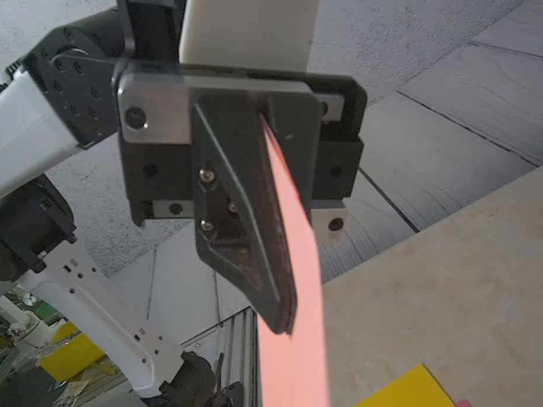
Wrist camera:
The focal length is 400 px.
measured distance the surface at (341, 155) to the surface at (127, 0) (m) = 0.137
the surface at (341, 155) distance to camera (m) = 0.177
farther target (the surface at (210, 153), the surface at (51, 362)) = surface at (51, 362)
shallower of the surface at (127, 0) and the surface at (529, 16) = surface at (127, 0)
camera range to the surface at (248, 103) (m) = 0.141
